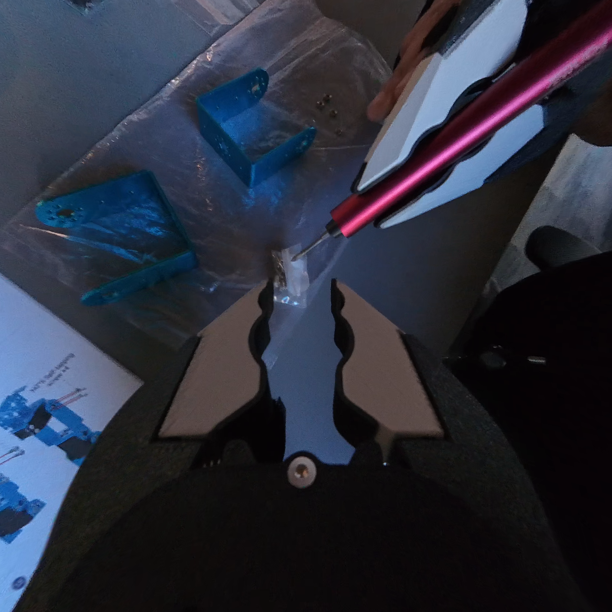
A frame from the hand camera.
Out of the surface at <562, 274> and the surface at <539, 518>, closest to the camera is the surface at <539, 518>.
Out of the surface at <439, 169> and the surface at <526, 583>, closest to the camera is the surface at <526, 583>.
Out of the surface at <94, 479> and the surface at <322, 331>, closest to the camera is the surface at <94, 479>.
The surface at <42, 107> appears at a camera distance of 16.4 cm.
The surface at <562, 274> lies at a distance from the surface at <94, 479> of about 42.9 cm.
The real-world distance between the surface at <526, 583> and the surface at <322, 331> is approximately 15.1 cm.
